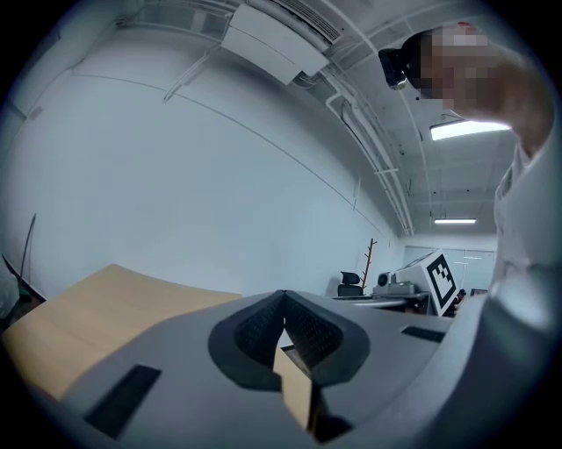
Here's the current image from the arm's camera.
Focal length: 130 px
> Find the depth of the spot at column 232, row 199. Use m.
Approx. 0.949 m
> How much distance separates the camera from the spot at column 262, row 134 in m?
Approx. 1.057 m
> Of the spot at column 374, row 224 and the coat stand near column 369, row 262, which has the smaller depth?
The coat stand near column 369, row 262
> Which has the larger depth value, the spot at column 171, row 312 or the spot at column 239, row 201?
The spot at column 239, row 201
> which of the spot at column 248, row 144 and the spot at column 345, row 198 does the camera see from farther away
The spot at column 345, row 198
